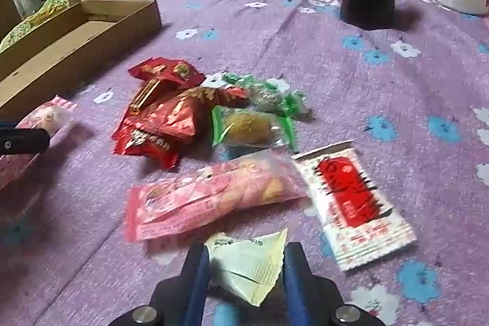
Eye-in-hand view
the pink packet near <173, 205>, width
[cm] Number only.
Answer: 3
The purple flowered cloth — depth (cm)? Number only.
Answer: 21
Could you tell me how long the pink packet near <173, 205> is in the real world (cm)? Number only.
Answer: 9
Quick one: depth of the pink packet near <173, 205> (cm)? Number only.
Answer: 16
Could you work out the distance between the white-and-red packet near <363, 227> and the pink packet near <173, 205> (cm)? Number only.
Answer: 10
